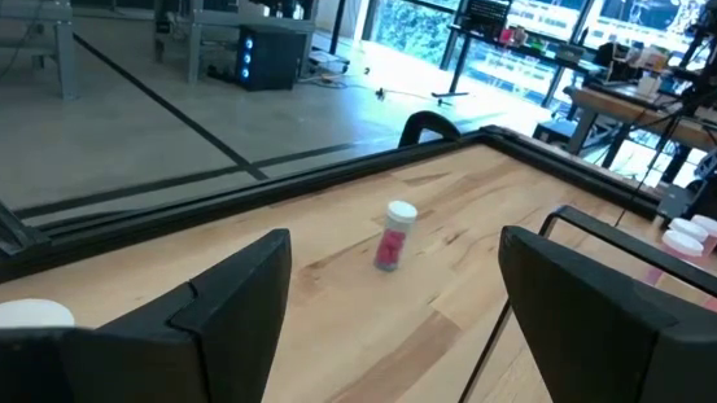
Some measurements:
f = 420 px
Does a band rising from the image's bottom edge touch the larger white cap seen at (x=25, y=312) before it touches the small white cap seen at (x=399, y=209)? yes
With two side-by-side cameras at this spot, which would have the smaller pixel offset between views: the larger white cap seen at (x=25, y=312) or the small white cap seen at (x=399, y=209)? the small white cap
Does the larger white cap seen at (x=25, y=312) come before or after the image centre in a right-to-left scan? after
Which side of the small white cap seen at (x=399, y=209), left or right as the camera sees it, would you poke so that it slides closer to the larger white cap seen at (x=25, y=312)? right
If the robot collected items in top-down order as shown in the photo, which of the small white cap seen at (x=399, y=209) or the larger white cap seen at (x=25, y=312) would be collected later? the larger white cap
